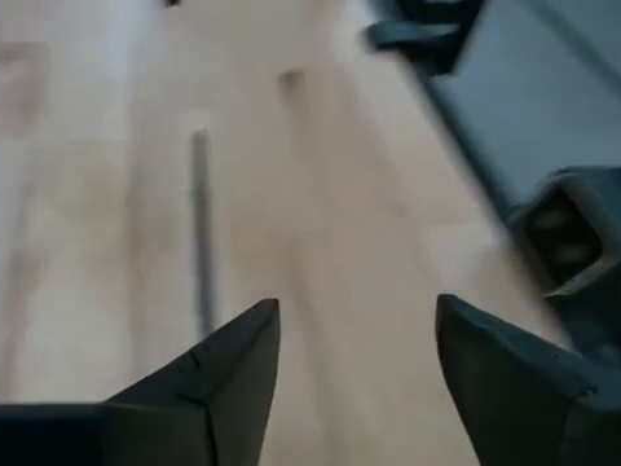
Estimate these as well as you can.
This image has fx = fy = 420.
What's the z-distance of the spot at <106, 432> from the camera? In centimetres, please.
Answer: around 3.6 centimeters
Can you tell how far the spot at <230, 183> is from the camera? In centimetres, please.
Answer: around 22.4 centimeters
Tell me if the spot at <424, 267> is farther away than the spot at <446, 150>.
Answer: no
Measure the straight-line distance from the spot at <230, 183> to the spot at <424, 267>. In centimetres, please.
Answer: around 11.0 centimeters
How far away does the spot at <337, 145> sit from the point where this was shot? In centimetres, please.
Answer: around 25.2 centimeters
